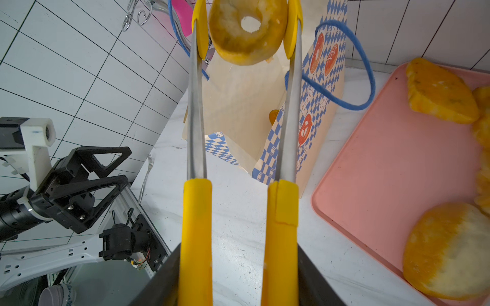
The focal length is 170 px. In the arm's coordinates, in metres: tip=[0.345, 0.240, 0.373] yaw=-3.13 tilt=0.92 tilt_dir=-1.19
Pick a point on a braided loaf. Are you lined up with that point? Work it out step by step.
Braided loaf: at (440, 92)
Where the gripper would land if lowered vertically: (239, 250)
Offset right in the image ≈ 0.264 m
Offset up in the image ≈ 0.221 m
Image right, in the arm's axes = (cos(yaw), sin(yaw)) = (cos(-3.13), sin(-3.13)) = (-1.000, -0.012)
Image up, in the arm's axes = (-sin(yaw), cos(yaw)) = (0.012, -1.000)
Move = offset right · image right + offset up · image up = 0.264 · (-1.000, -0.012) + 0.221 · (0.012, -1.000) = (-0.261, -0.224) m
Target = tip + move = (0.345, 0.240) + (-0.261, -0.224) = (0.084, 0.016) m
Length of the move = √((-0.261)² + (-0.224)²) = 0.344 m
Lined up (within 0.02 m)? 0.344 ≥ 0.02, so no
